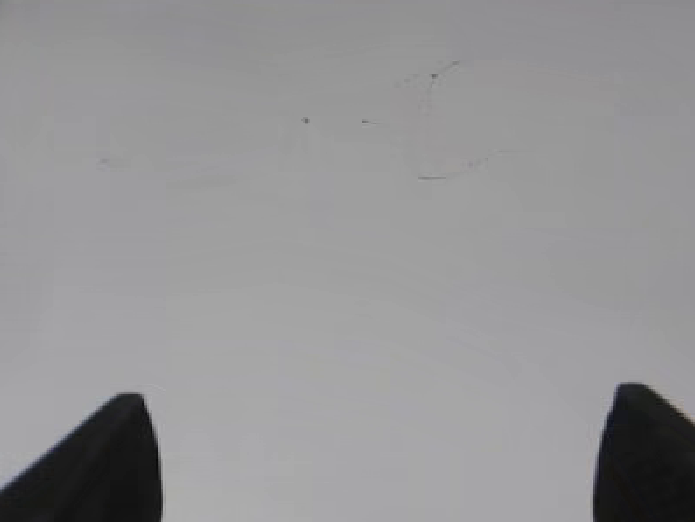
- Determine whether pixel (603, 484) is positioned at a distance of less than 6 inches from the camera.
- yep
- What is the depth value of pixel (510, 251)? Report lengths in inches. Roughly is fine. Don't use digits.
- sixteen inches
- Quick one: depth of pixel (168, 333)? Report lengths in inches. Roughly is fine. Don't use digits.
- fifteen inches
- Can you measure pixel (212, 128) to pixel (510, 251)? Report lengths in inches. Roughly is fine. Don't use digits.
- seven inches
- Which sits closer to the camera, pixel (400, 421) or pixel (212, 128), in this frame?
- pixel (400, 421)
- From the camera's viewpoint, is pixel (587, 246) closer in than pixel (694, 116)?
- yep
